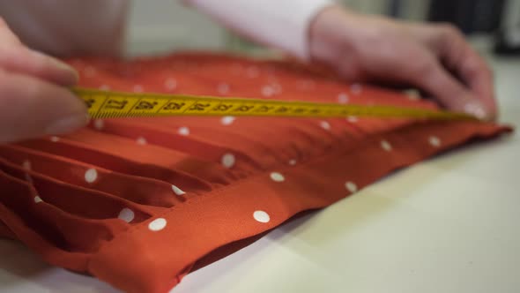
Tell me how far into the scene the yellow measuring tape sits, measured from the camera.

0.372 meters

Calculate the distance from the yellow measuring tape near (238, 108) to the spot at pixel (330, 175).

0.071 meters

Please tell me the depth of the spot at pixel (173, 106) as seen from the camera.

0.345 meters

